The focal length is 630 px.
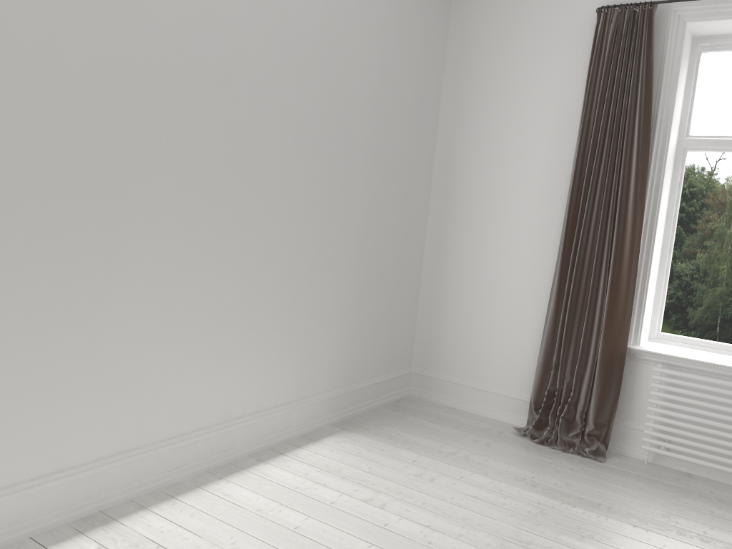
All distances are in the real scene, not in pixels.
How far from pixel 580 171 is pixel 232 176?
7.17ft

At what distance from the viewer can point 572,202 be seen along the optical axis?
3948mm

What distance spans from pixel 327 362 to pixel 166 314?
4.23ft

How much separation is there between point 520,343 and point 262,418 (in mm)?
1852

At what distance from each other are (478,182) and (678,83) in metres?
1.34

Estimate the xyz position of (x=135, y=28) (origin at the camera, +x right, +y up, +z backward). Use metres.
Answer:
(-0.89, 0.95, -2.45)

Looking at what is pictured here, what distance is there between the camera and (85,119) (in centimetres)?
233

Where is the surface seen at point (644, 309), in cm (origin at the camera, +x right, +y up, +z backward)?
(170, -21, -387)

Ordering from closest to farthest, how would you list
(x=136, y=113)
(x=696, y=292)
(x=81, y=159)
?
(x=81, y=159) < (x=136, y=113) < (x=696, y=292)

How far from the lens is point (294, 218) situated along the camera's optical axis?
3.39 meters

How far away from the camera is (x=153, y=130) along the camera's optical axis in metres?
2.58

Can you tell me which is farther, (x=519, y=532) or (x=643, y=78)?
(x=643, y=78)

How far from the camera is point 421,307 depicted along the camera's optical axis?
4687 mm

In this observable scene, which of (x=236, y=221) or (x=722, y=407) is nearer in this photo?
(x=236, y=221)

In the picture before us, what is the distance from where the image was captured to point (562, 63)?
4.08m

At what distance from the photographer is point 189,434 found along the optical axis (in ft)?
9.73

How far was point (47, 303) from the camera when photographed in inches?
90.8

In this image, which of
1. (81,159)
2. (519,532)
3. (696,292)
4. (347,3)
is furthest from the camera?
(696,292)

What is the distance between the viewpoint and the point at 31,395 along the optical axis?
2.30 m

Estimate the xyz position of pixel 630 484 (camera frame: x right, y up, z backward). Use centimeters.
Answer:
(144, -114, -345)

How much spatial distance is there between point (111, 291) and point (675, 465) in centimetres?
328

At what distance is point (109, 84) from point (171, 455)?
1624 mm

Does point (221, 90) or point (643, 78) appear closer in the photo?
point (221, 90)
